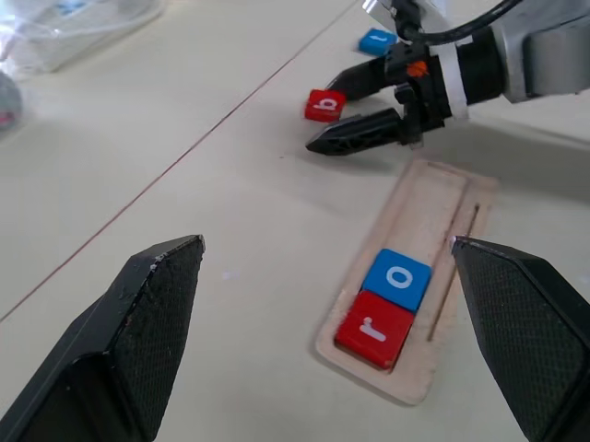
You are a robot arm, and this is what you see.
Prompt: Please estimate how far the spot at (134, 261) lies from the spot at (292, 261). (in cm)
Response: The distance is about 15.0 centimeters.

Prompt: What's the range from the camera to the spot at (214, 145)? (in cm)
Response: That's 28.8 centimeters.

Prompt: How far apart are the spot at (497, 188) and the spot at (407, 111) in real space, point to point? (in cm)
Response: It's about 8.1 centimeters.

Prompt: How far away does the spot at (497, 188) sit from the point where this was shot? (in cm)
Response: I'd say 24.8 centimeters.

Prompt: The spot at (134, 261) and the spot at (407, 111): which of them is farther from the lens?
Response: The more distant is the spot at (407, 111).

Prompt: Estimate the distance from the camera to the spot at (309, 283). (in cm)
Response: The depth is 21.2 centimeters.

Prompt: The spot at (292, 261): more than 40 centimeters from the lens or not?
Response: no

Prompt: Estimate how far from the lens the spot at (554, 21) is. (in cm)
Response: Maybe 20.6 centimeters.

